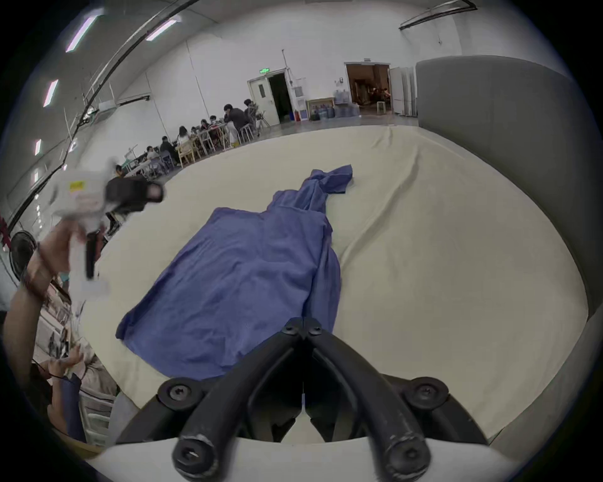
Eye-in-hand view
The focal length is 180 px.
Q: Please tell me the depth of point (258, 276) as seen from the camera.
A: As far as I can tell, point (258, 276) is 10 in from the camera.
Q: Distance of point (148, 279) from the lens?
A: The distance from the camera to point (148, 279) is 13 in.
Q: Which has the larger distance to the camera, point (356, 337) or point (405, 113)?
A: In terms of distance to the camera, between point (356, 337) and point (405, 113) the larger belongs to point (405, 113).
Q: distance camera point (247, 115)
A: The distance from the camera to point (247, 115) is 156 in.
Q: From this vantage point, how far off is point (393, 316)?
A: The depth at point (393, 316) is 8 in.
Q: Report the point-to-point distance between point (258, 276) and point (334, 88).
A: The distance of point (258, 276) from point (334, 88) is about 283 in.
Q: Say the depth of point (334, 88).
A: Point (334, 88) lies at roughly 186 in from the camera.
